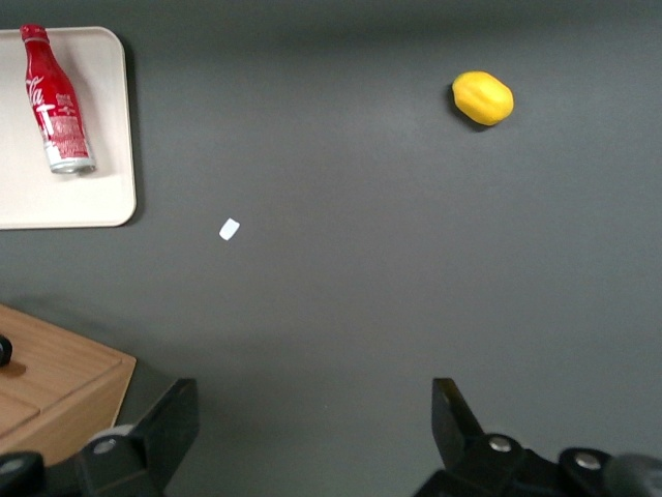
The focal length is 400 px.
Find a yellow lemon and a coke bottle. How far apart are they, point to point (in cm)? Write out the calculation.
Yellow lemon: pixel (483, 97), depth: about 48.7 cm
Coke bottle: pixel (55, 100), depth: about 50.8 cm
Gap across the image: about 54.3 cm
Depth gap = 50.8 - 48.7 = 2.1 cm
Distance = sqrt(gap across the image^2 + depth gap^2) = sqrt(54.3^2 + 2.1^2) = 54.3 cm
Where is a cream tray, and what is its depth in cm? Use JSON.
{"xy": [98, 191], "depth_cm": 56.2}
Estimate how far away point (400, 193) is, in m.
0.55
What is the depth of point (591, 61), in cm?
52.7
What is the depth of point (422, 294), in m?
0.56
